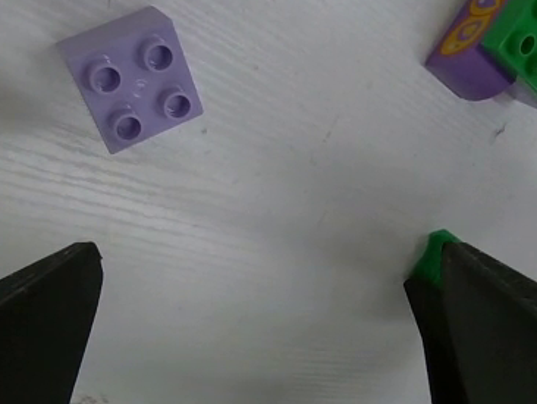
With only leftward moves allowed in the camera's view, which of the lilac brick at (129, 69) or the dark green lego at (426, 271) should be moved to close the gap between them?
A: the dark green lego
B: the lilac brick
A
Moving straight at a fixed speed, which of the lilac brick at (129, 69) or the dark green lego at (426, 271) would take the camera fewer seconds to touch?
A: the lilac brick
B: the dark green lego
A
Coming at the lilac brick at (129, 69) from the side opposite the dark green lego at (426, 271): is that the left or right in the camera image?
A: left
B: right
A
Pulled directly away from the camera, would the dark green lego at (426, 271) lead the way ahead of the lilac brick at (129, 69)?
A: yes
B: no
A
